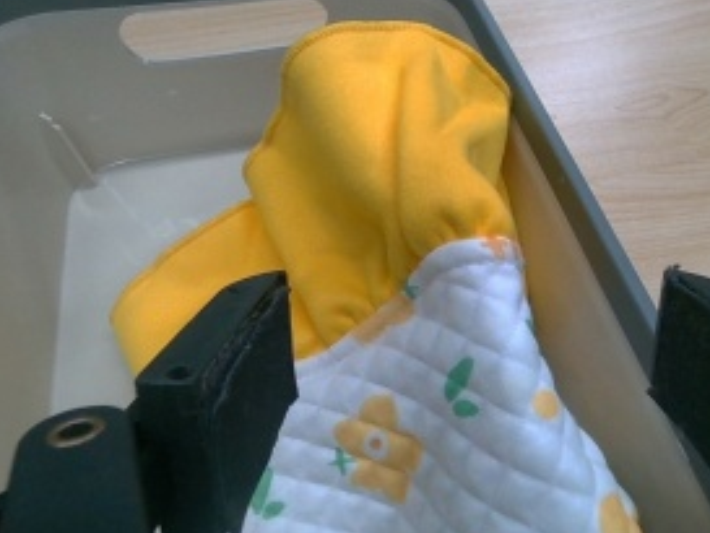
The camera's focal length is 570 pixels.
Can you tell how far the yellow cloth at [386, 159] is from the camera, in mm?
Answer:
152 mm
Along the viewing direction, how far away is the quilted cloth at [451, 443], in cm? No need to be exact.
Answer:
14 cm
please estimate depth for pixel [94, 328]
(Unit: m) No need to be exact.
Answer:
0.24 m
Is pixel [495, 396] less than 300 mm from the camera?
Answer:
yes
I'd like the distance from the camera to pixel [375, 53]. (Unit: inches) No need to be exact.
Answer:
6 in
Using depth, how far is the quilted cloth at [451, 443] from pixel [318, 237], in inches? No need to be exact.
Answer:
3 in
